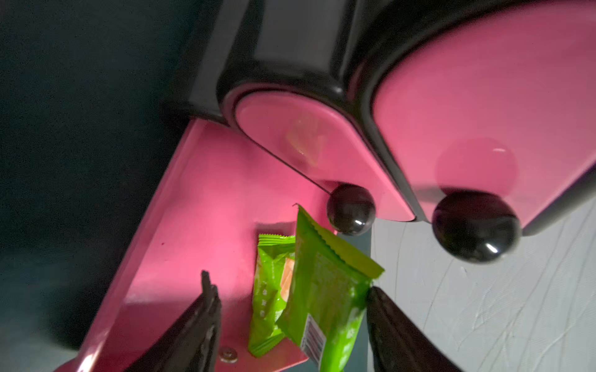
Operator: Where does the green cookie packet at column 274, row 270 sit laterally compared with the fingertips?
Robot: That's 1.7 cm to the left.
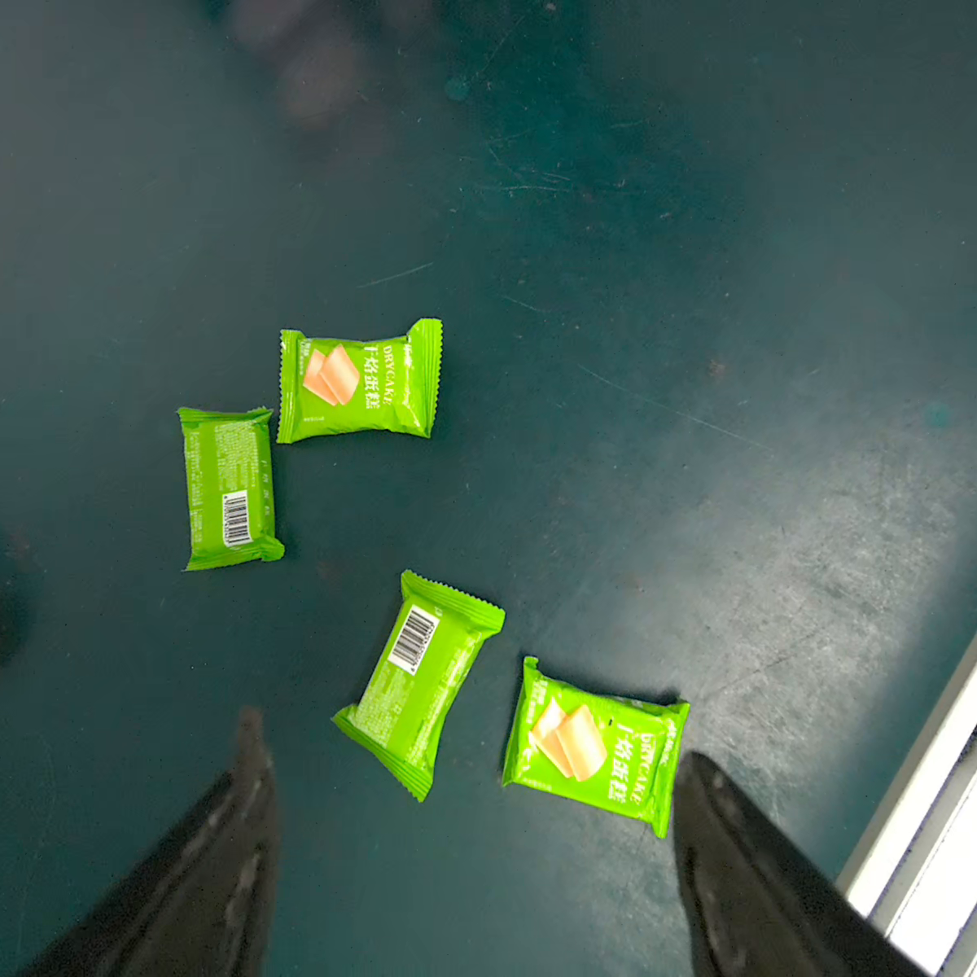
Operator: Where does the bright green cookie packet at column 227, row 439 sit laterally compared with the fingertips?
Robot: That's 12.7 cm to the left.
